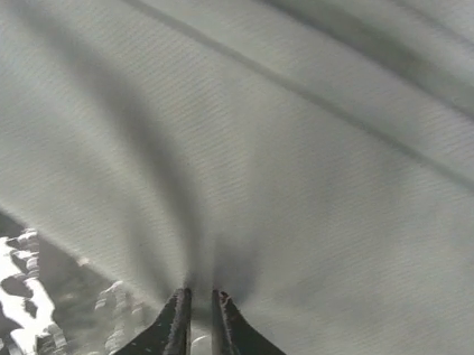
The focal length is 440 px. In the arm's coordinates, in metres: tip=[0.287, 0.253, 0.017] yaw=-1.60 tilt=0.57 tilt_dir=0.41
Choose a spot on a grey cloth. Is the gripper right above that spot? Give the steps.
Grey cloth: at (202, 133)
Where the gripper would land: (202, 296)
Error right in the picture ≈ 0.001 m
Error up in the picture ≈ 0.055 m
Picture right, in the arm's axes = (cos(yaw), sin(yaw)) = (cos(-1.60), sin(-1.60)) = (-0.029, -1.000)
Picture up, in the arm's axes = (-sin(yaw), cos(yaw)) = (1.000, -0.029)
Move = error right × picture right + error up × picture up = 0.001 × (-0.029, -1.000) + 0.055 × (1.000, -0.029) = (0.055, -0.003) m
Target = tip + move = (0.287, 0.253) + (0.055, -0.003) = (0.342, 0.250) m
Length of the move = √(0.055² + (-0.003)²) = 0.055 m
Lined up (within 0.02 m)? 0.055 ≥ 0.02, so no
